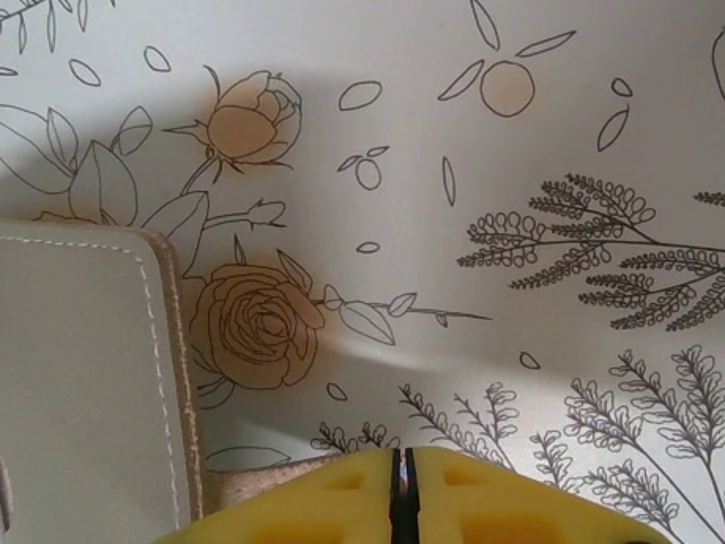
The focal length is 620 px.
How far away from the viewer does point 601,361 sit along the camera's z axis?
10.9 centimetres

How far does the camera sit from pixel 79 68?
119 millimetres

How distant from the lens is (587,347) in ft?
0.358

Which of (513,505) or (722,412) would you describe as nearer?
(513,505)

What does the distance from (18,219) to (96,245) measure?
2.9 cm

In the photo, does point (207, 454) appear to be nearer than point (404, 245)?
No

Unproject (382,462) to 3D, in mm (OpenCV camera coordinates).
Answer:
(3, 26, 84)

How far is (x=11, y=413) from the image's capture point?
125mm

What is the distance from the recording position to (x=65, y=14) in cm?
11.7

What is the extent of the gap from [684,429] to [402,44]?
0.085m

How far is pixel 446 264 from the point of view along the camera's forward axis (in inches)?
4.39

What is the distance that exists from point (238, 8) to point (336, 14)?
1.8 cm

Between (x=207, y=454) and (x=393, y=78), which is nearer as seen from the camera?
(x=393, y=78)

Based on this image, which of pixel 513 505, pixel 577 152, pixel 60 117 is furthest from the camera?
pixel 60 117

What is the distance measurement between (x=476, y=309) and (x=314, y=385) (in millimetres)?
36

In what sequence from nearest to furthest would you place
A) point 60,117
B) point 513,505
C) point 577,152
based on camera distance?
point 513,505
point 577,152
point 60,117

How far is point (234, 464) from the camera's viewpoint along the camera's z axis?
5.21 inches

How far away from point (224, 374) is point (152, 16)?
0.231ft

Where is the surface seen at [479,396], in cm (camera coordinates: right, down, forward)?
(2.2, 2.3, 11.6)

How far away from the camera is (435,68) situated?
0.341 ft

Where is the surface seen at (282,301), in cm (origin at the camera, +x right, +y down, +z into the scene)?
(-1.5, 0.6, 12.1)

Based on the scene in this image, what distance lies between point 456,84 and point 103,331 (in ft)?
0.253

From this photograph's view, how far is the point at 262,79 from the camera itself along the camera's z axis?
0.111 m
